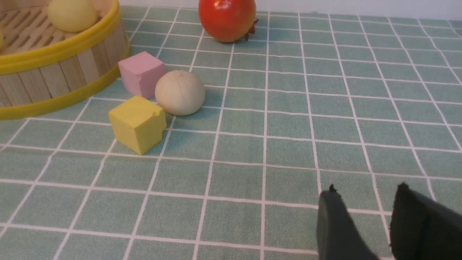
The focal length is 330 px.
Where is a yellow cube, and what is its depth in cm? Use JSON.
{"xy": [137, 116], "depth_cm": 29.4}
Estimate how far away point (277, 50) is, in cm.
45.8
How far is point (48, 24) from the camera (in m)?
0.43
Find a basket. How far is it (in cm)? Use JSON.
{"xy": [58, 64], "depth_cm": 32.8}
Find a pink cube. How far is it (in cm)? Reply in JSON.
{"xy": [142, 68], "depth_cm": 35.2}
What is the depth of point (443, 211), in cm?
9.3
